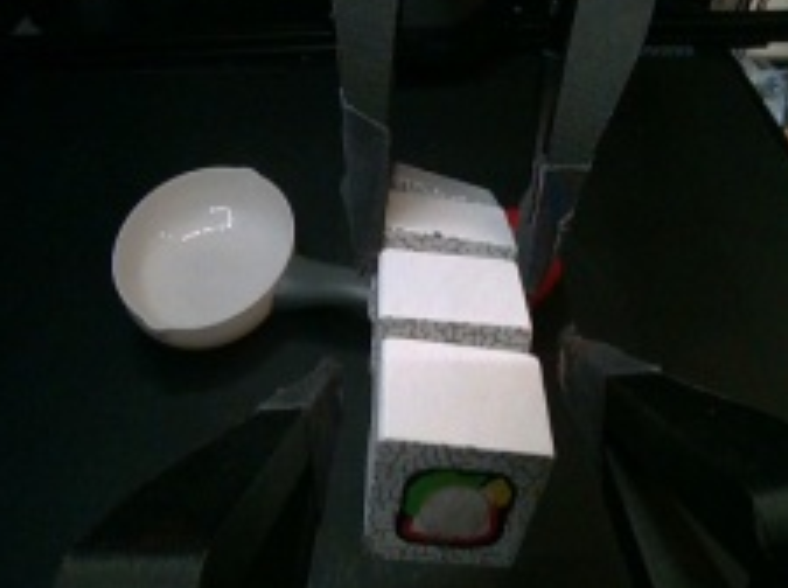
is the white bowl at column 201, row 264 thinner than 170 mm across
Yes
